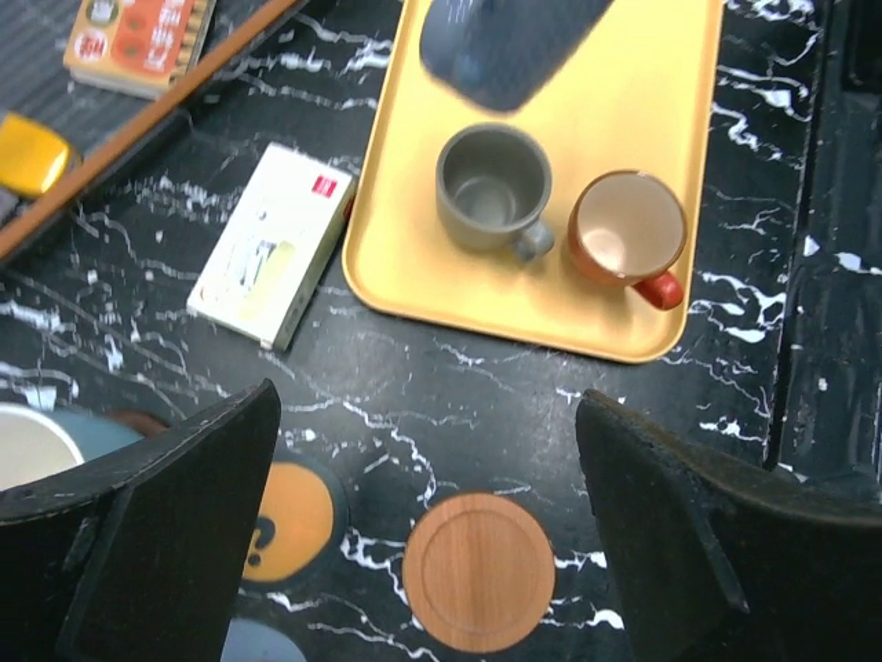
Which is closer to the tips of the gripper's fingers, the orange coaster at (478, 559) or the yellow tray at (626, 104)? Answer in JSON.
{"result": "orange coaster"}
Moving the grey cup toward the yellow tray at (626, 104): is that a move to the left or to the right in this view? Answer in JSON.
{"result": "right"}
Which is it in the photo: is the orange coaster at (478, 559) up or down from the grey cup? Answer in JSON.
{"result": "down"}
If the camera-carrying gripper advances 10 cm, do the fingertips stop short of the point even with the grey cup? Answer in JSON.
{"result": true}
